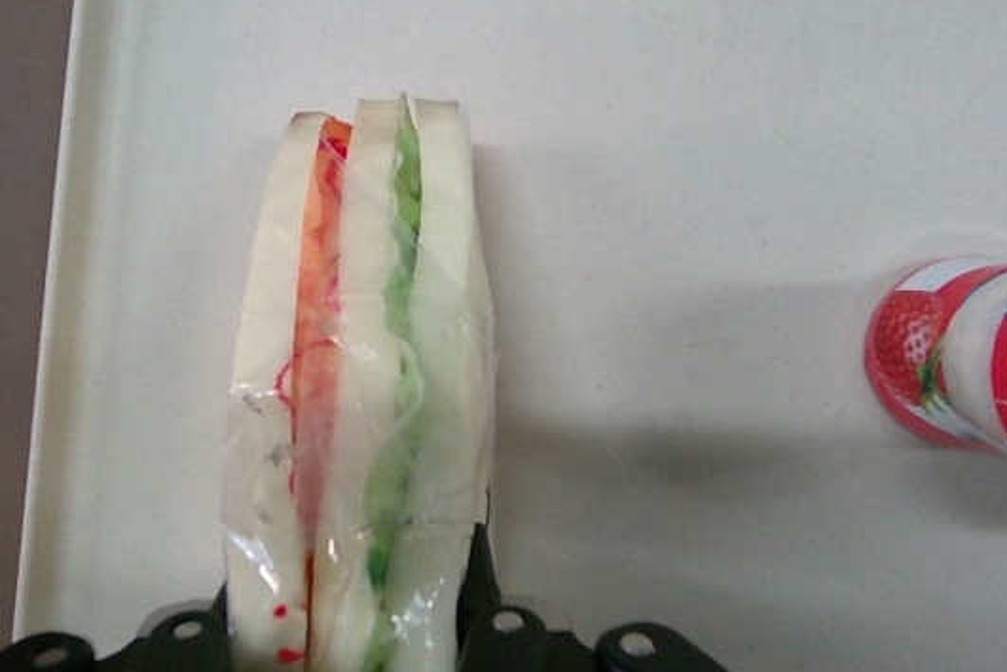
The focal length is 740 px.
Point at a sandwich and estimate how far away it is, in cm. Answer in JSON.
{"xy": [361, 405], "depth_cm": 12.6}
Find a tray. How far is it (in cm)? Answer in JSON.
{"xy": [736, 86], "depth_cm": 19.8}
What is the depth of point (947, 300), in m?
0.165
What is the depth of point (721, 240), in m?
0.198
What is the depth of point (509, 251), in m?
0.206
